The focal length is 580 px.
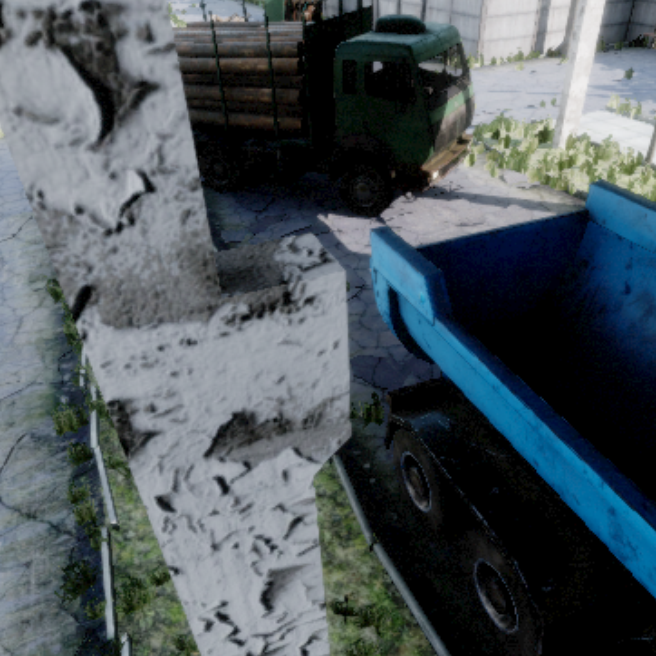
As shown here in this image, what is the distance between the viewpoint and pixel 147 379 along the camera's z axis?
1.67 meters

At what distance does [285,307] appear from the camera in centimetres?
172

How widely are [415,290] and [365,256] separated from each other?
7666 mm

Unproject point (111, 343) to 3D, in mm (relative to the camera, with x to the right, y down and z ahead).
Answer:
(-588, 52, 1571)

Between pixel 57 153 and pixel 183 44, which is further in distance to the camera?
pixel 183 44

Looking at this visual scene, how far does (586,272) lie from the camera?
685 centimetres

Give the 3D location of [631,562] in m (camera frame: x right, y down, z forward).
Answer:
(1.96, 1.53, 3.60)

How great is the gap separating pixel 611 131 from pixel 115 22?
2114 cm

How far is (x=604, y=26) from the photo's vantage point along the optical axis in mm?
30720

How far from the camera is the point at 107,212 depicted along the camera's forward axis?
4.63 ft

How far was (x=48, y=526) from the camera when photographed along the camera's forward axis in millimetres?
6965

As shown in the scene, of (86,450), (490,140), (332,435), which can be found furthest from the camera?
(490,140)

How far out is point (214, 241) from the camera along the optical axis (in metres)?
13.8

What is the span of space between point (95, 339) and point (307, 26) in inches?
506

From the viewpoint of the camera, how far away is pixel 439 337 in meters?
5.31

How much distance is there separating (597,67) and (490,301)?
25.1 metres

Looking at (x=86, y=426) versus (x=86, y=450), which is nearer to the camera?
(x=86, y=450)

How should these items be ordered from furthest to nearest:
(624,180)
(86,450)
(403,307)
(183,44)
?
1. (624,180)
2. (183,44)
3. (86,450)
4. (403,307)

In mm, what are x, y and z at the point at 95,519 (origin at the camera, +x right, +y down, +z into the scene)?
(-2902, 2409, 6954)

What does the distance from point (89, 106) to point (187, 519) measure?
53.1 inches

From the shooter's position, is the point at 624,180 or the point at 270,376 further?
the point at 624,180

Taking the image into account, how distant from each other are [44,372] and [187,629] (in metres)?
5.71

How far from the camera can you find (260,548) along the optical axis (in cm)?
222
